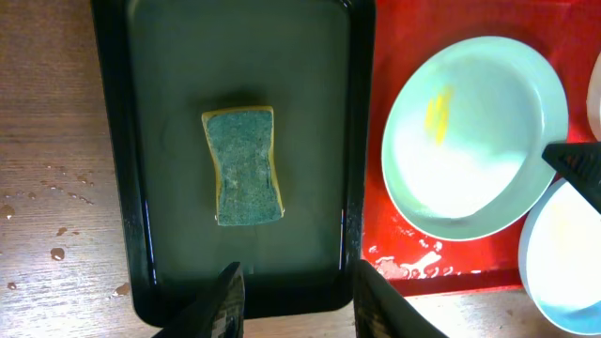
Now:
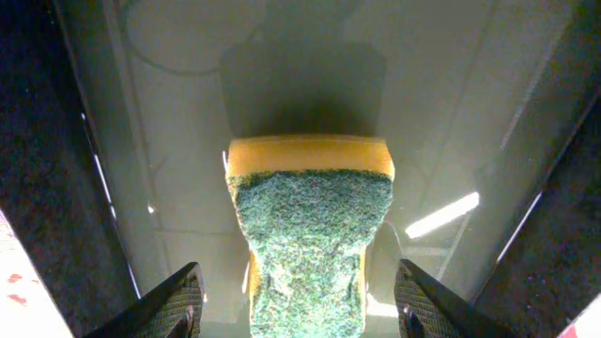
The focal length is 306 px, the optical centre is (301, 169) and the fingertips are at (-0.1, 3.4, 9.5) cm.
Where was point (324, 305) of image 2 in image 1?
[255, 188]
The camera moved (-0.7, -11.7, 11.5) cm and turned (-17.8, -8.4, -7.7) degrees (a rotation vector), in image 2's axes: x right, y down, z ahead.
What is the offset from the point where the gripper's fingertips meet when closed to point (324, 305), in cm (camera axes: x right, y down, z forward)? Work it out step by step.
Same point in image 1: (255, 188)
Lens distortion: small
With the camera's turn undone = (255, 188) rotated by (17.8, 8.4, 7.7) degrees = (304, 88)
Disparity in y = 88 - 305 = -217 px
Pixels from centre = 88 - 169 = -81 px
Depth = (focal length × move down - pixels from centre × move ahead) / disparity = (306 × (-11.7) - (-81) × 11.5) / (-217) = (-3580.2 - (-931.5)) / (-217) = -2648.7 / (-217) = 12.2 cm
Right of the camera = (x - centre x) × depth / focal length = (324 - 301) × 12.2 / 306 = 0.9 cm
Down from the camera = (y - centre y) × depth / focal length = (305 - 169) × 12.2 / 306 = 5.4 cm
Offset = (right, down, depth) - fingertips = (0.9, 5.4, 12.2) - (-0.1, 3.4, 9.5) = (1.0, 2.0, 2.7) cm
Between the fingers? no
